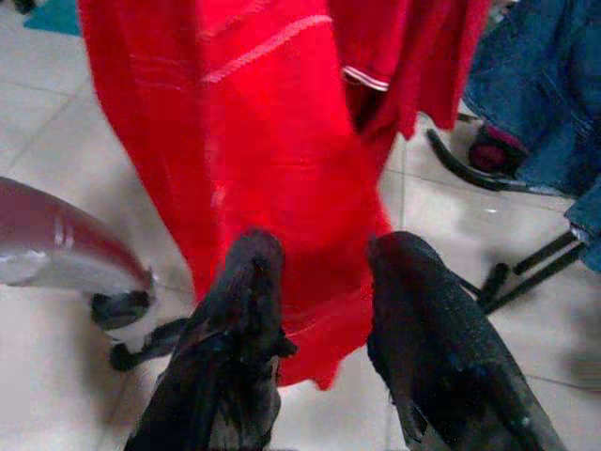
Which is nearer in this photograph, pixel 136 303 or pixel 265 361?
pixel 265 361

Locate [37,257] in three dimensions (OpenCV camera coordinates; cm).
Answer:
(-25.7, 3.5, 37.1)

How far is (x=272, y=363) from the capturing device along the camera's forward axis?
0.227ft

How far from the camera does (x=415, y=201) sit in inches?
43.98

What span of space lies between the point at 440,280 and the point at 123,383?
0.85 meters

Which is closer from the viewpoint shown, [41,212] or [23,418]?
[41,212]

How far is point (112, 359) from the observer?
77.6cm

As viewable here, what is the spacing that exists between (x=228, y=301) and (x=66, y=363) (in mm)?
888

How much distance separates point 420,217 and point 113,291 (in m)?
0.85

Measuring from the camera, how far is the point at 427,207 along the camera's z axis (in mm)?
1110

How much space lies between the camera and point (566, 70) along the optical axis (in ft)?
1.67

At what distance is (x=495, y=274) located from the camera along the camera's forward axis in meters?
0.94

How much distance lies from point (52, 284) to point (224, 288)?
0.45 meters

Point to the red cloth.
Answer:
(283,169)

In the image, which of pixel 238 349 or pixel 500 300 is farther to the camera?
pixel 500 300

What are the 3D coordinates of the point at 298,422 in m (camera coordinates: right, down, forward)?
(0.008, 0.386, 0.716)

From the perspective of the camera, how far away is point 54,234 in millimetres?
387

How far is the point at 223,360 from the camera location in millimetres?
61
